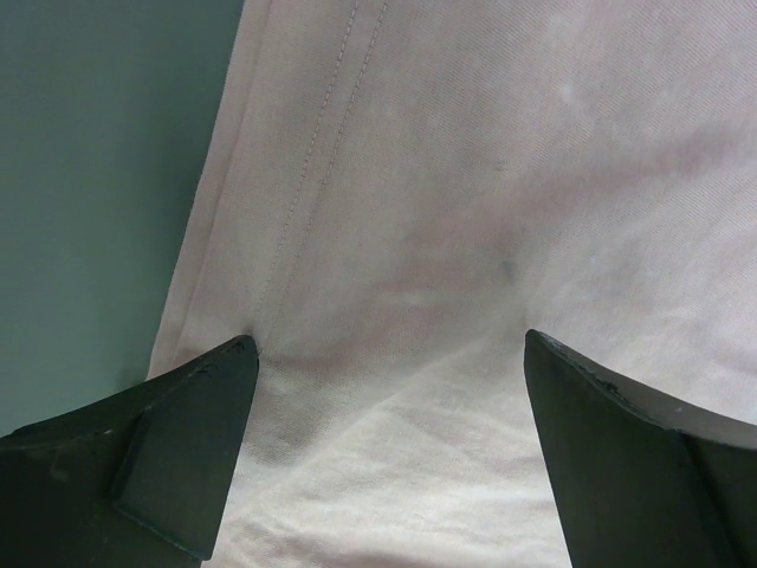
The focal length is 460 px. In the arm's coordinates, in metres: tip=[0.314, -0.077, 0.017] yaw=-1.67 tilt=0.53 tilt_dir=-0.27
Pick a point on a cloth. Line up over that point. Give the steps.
Cloth: pixel (440, 178)
Spot straight below the gripper: (386, 339)
Error right in the image ≈ 0.016 m
Error up in the image ≈ 0.052 m
Image right, in the arm's axes = (cos(yaw), sin(yaw)) = (cos(-1.67), sin(-1.67)) = (-0.099, -0.995)
Image up, in the arm's axes = (-sin(yaw), cos(yaw)) = (0.995, -0.099)
Move = error right * image right + error up * image up = 0.016 * (-0.099, -0.995) + 0.052 * (0.995, -0.099) = (0.050, -0.021) m
Target = tip + move = (0.314, -0.077) + (0.050, -0.021) = (0.364, -0.098) m
Length of the move = sqrt(0.050^2 + (-0.021)^2) = 0.054 m
Already lined up (within 0.02 m)? 0.054 >= 0.02, so no
